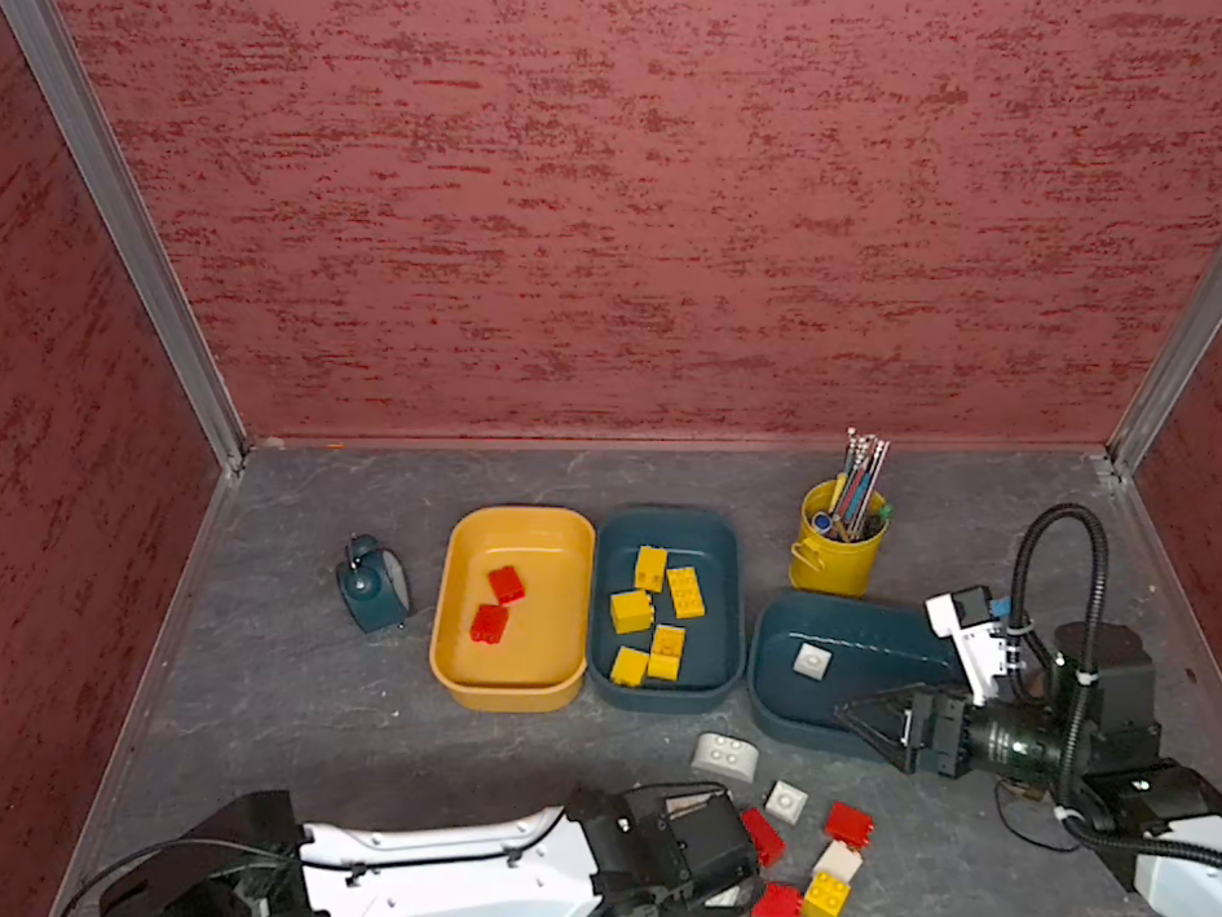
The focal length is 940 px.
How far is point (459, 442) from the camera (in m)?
1.278
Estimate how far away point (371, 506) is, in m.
1.187
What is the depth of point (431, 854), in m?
0.504
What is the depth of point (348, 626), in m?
1.043
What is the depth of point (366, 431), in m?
1.279
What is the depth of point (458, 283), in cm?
108.2
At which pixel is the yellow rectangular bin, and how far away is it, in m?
(514, 607), 1.079 m
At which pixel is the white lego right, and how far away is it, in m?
(839, 859), 0.885 m
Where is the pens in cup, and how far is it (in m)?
(867, 457), 1.010 m
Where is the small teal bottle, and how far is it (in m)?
(375, 578), 1.006 m
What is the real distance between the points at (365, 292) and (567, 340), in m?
0.243
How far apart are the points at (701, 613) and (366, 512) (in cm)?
44.4
